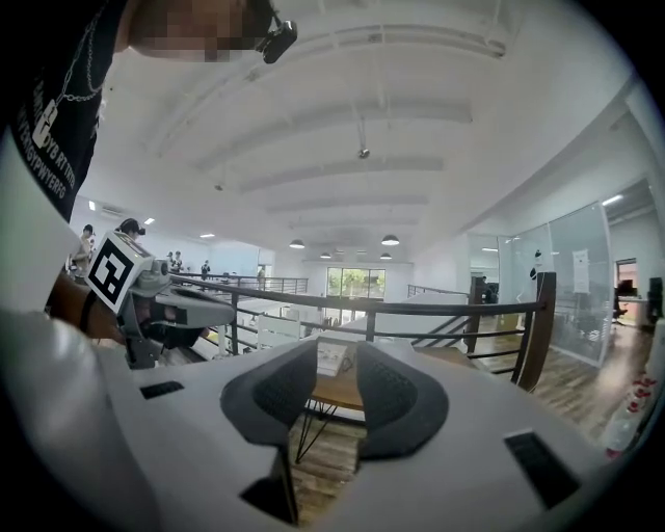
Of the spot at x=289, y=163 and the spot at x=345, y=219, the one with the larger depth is the spot at x=345, y=219.
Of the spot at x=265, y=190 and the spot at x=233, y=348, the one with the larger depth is the spot at x=265, y=190.
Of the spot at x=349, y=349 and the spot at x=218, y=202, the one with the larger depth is the spot at x=218, y=202.
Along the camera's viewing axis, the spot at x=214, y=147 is two hundred fifty-seven centimetres out.
